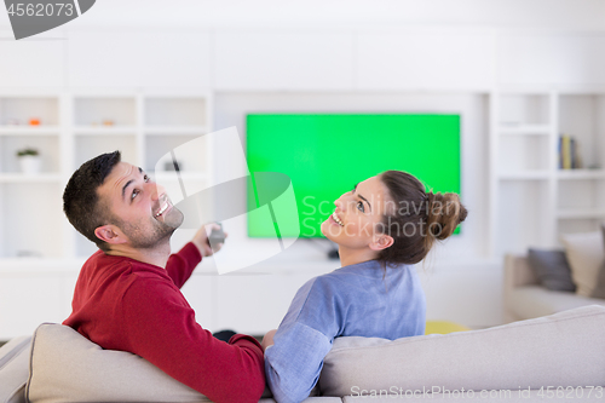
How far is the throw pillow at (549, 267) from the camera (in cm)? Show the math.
Edge pixels: (528, 249), (574, 290)
True span ≈ 37.3 cm
Span in the image = √((574 - 528)² + (290 - 249)²) = 62 px
Focal length ≈ 490 px
Depth = focal length × true span / span in the image = 490 × 37.3 / 62 = 294.8 cm
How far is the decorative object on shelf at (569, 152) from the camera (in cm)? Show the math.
Edge pixels: (568, 135), (568, 169)
True span ≈ 26.8 cm
Span in the image = 169 - 135 = 34 px
Depth = focal length × true span / span in the image = 490 × 26.8 / 34 = 386.2 cm
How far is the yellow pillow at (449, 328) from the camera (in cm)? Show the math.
Edge pixels: (425, 330), (468, 329)
True span ≈ 18.3 cm
Span in the image = √((468 - 425)² + (330 - 329)²) = 43 px
Depth = focal length × true span / span in the image = 490 × 18.3 / 43 = 208.5 cm
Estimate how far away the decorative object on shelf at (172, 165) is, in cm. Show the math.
Edge pixels: (163, 165), (181, 166)
True span ≈ 12.6 cm
Span in the image = √((181 - 163)² + (166 - 165)²) = 18 px
Depth = focal length × true span / span in the image = 490 × 12.6 / 18 = 343.0 cm
